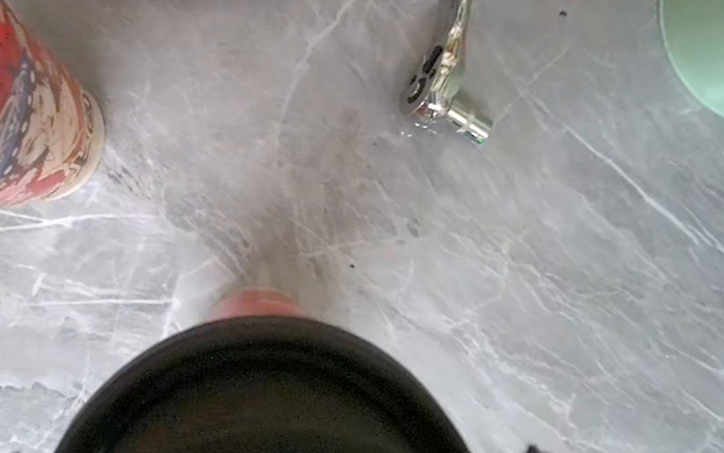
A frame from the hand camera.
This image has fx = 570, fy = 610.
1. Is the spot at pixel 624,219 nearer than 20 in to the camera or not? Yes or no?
Yes.
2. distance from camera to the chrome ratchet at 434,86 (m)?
Somewhere near 0.264 m.
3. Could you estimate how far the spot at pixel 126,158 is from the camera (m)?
Depth: 0.260 m.
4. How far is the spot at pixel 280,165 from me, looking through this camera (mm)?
Looks like 275 mm.
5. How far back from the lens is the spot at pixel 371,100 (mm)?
Close to 283 mm.
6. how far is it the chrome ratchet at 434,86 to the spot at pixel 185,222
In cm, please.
It's about 13.2 cm.
